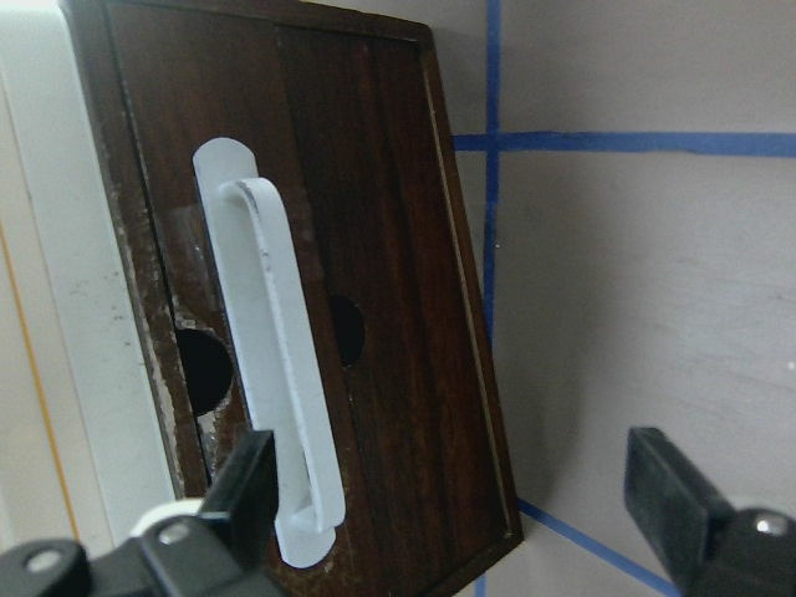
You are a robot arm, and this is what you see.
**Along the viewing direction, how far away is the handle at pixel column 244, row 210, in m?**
0.256

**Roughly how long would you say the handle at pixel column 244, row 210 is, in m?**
0.206

